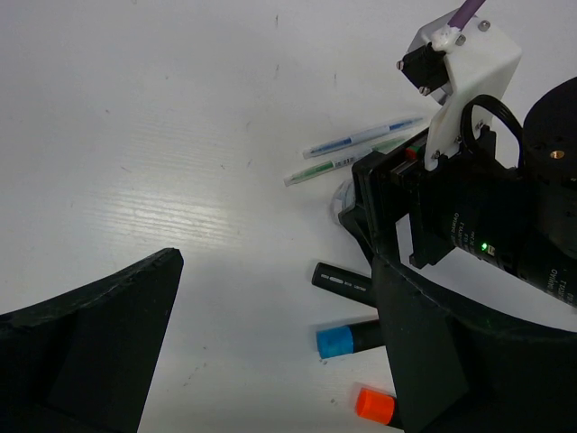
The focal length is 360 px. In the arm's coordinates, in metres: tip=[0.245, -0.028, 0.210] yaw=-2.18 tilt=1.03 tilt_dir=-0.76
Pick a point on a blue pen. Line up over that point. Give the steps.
Blue pen: pixel (385, 130)
Where the gripper would land: (234, 262)
Error right in the picture ~ 0.161 m
Error up in the picture ~ 0.147 m
Picture right, in the arm's axes = (cos(yaw), sin(yaw)) = (cos(-2.18), sin(-2.18)) = (-0.572, -0.820)
Picture up, in the arm's axes = (-sin(yaw), cos(yaw)) = (0.820, -0.572)
Move = error right * picture right + error up * picture up = 0.161 * (-0.572, -0.820) + 0.147 * (0.820, -0.572) = (0.028, -0.216) m
Target = tip + move = (0.245, -0.028) + (0.028, -0.216) = (0.273, -0.244) m
Distance to move = sqrt(0.028**2 + (-0.216)**2) = 0.218 m
Lined up to begin with (within 0.02 m)? 0.218 >= 0.02, so no
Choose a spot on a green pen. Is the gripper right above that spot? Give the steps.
Green pen: pixel (291, 180)
Where the gripper would land: (234, 262)
Error right in the picture ~ 0.056 m
Error up in the picture ~ 0.084 m
Picture right, in the arm's axes = (cos(yaw), sin(yaw)) = (cos(-2.18), sin(-2.18)) = (-0.572, -0.820)
Picture up, in the arm's axes = (-sin(yaw), cos(yaw)) = (0.820, -0.572)
Move = error right * picture right + error up * picture up = 0.056 * (-0.572, -0.820) + 0.084 * (0.820, -0.572) = (0.037, -0.094) m
Target = tip + move = (0.245, -0.028) + (0.037, -0.094) = (0.282, -0.122) m
Distance to move = sqrt(0.037**2 + (-0.094)**2) = 0.101 m
Lined up (within 0.02 m)? 0.101 >= 0.02, so no
